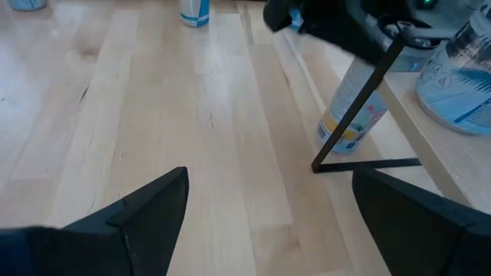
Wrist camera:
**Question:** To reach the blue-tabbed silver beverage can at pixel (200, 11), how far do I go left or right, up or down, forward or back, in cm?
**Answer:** left by 8.8 cm, up by 10.8 cm, forward by 38.4 cm

